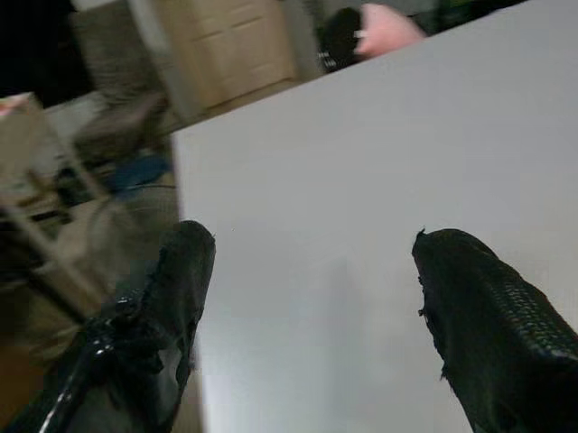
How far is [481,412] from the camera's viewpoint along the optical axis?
69mm

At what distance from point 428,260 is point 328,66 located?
804 mm

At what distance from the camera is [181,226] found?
0.320 ft

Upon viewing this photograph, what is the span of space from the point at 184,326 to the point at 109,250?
97.0cm

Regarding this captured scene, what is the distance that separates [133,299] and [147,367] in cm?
1.2

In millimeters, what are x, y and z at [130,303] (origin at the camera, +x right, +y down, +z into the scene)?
(-27, 16, 63)

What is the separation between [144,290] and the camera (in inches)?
2.60

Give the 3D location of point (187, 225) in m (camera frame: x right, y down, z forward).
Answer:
(-0.027, 0.003, 0.098)

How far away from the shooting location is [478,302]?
0.226ft

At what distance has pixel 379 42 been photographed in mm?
833

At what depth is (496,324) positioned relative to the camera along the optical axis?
0.06m

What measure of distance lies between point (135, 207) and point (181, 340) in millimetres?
910

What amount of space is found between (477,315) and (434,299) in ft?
0.06

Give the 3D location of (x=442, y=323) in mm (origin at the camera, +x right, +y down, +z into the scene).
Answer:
(35, 25, 83)

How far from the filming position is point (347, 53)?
835 mm

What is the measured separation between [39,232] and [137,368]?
42.22 inches

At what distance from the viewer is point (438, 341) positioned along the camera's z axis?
88 mm

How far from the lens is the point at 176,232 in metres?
0.09
